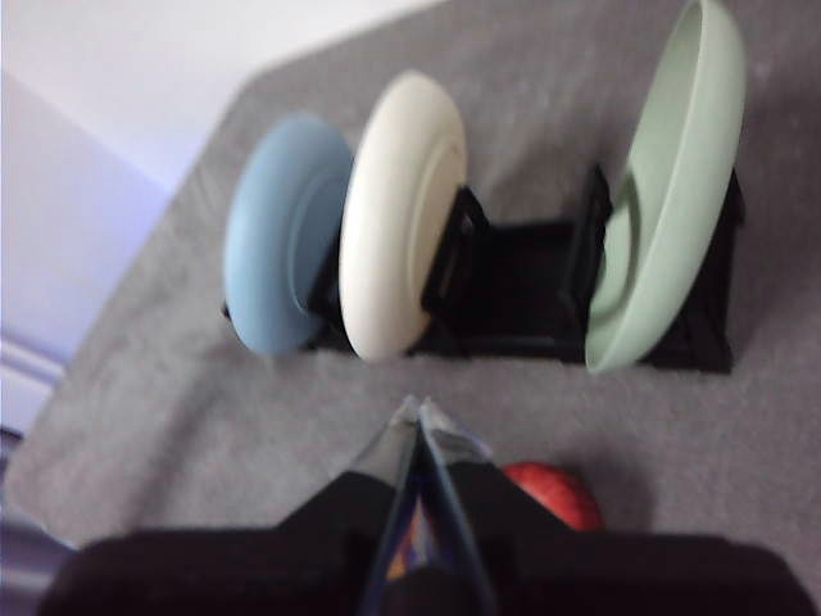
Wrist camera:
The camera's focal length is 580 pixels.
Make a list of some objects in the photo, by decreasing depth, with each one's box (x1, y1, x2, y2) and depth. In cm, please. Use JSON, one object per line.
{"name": "blue plate", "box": [223, 113, 353, 354], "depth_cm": 42.4}
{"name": "white plate", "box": [340, 72, 467, 361], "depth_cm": 32.8}
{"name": "red ball", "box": [503, 462, 604, 531], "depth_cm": 29.4}
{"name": "white plate", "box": [586, 0, 745, 372], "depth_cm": 22.3}

